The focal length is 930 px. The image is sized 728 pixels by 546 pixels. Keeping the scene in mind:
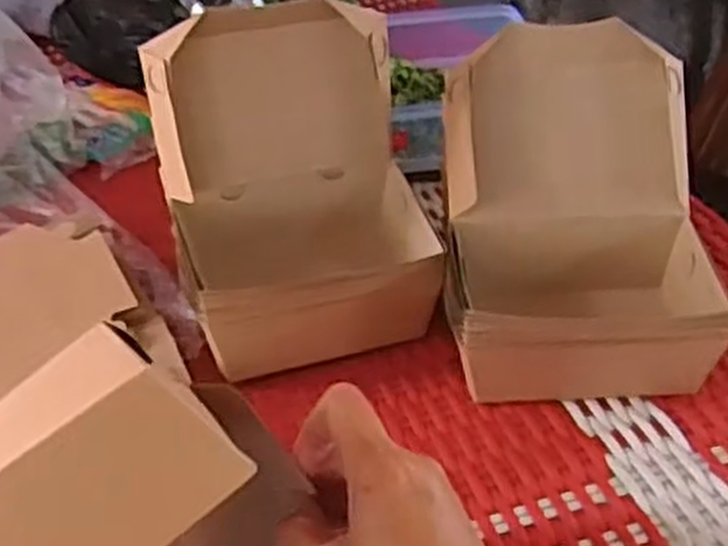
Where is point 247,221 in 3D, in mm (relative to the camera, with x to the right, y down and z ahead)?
(-73, -33, 585)

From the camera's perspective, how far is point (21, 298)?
0.584 meters

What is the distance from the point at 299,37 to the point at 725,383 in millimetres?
304

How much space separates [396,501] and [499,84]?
28.5 centimetres

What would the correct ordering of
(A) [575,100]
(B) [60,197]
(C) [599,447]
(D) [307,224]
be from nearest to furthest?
(C) [599,447] → (A) [575,100] → (D) [307,224] → (B) [60,197]

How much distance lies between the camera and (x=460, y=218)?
0.544 meters

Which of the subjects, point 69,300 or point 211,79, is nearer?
point 211,79

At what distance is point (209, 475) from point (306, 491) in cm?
9.6

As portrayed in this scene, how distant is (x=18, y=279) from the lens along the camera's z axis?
59.8 cm

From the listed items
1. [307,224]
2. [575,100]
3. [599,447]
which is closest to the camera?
[599,447]

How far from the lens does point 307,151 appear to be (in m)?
0.567

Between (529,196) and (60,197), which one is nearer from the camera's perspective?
(529,196)

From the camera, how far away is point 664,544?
1.428 ft

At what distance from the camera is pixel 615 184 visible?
0.544m

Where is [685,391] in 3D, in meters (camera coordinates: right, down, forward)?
(0.179, 0.066, 0.513)

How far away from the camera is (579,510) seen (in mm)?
456

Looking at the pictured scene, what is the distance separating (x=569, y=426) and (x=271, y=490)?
17.7 cm

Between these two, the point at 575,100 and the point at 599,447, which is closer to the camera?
the point at 599,447

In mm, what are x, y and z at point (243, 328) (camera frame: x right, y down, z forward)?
(-67, 31, 513)

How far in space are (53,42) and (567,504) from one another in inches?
27.89

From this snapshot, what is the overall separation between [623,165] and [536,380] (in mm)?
137

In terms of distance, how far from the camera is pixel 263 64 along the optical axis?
20.47 inches

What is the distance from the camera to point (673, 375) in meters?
0.511
